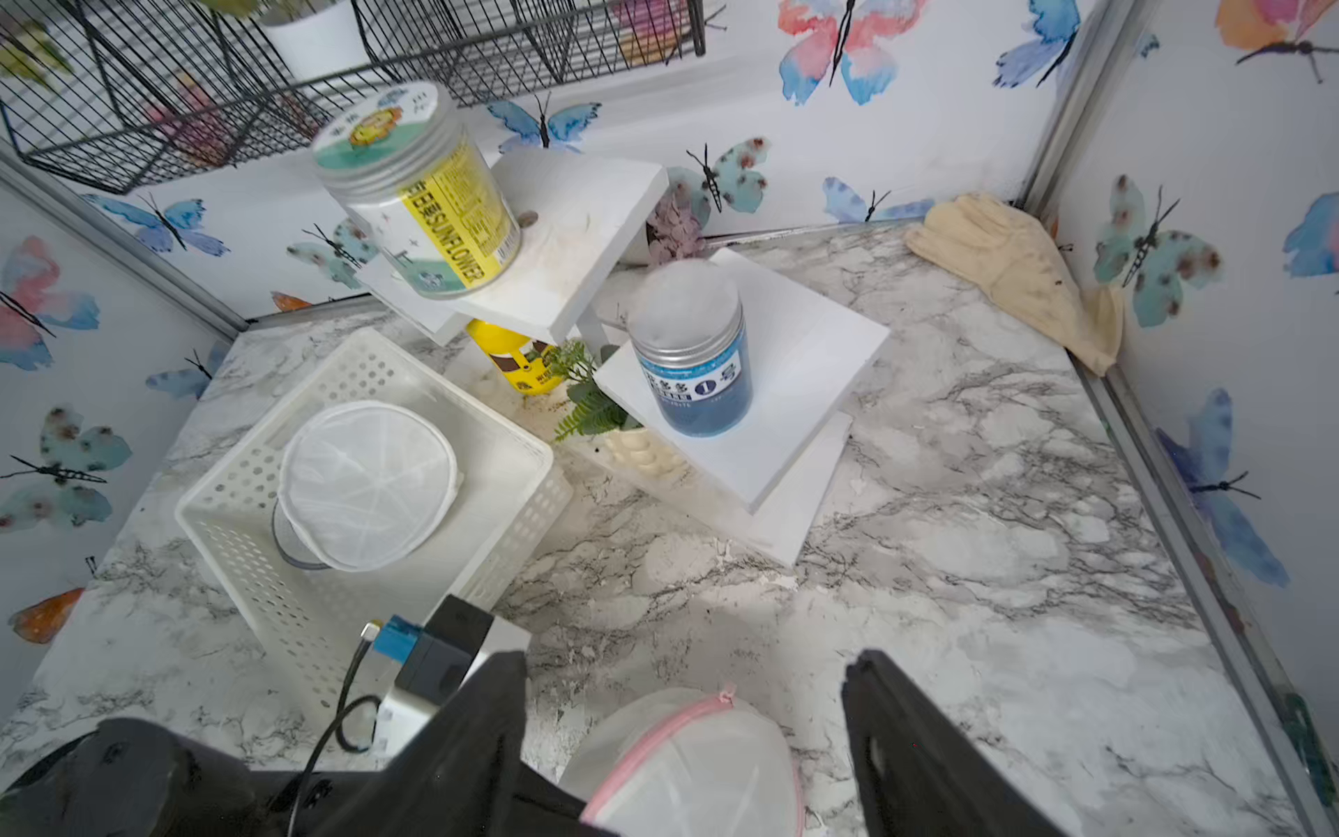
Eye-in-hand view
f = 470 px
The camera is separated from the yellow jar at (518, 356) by 478 millimetres.
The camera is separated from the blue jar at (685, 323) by 241 millimetres.
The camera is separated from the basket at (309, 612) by 461 millimetres.
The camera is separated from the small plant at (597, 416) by 371 millimetres.
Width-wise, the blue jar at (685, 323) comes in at 57 millimetres.
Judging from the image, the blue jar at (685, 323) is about 98 millimetres long.
